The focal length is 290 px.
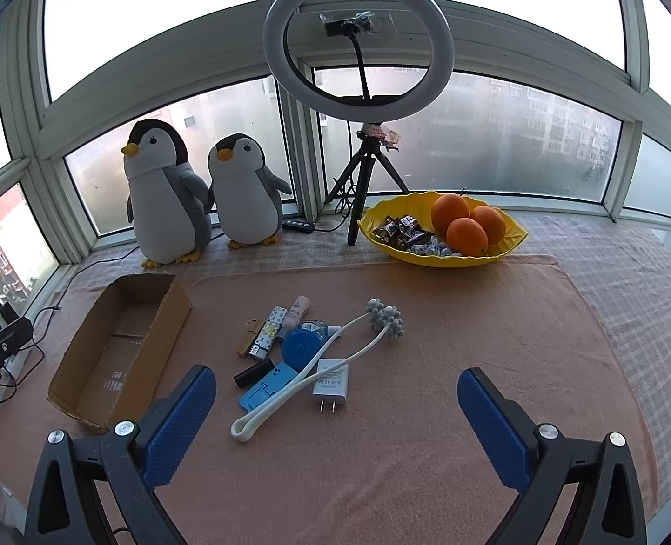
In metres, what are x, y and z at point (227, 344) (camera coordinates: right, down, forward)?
(-0.148, 0.098, 0.367)

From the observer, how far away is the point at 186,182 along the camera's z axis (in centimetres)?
47.3

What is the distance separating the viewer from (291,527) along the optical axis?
18.8 cm

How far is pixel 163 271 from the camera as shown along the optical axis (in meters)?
0.51

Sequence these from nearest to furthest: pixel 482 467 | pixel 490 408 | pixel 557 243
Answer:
pixel 490 408 < pixel 482 467 < pixel 557 243

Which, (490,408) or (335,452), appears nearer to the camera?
(490,408)

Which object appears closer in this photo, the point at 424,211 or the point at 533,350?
the point at 533,350

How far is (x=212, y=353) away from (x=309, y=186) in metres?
0.35

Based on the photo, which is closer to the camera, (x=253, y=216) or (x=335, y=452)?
(x=335, y=452)

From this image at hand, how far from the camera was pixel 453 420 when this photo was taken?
0.855 feet

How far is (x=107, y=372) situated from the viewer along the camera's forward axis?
324 millimetres

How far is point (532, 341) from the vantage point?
0.32 meters

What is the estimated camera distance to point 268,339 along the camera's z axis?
1.168ft

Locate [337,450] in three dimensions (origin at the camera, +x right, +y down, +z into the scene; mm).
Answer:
(2, 180, 252)

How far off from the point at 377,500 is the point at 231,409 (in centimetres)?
19.1

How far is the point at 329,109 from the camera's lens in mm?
393

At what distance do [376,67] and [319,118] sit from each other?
0.494 ft

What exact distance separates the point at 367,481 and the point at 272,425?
11.8 centimetres

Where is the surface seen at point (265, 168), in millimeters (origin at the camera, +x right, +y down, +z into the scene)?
(-126, -190, 488)

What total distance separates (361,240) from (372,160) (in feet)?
0.49

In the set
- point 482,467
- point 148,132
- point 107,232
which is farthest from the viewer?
point 107,232

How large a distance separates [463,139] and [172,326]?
25.48 inches

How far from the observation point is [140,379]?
279mm
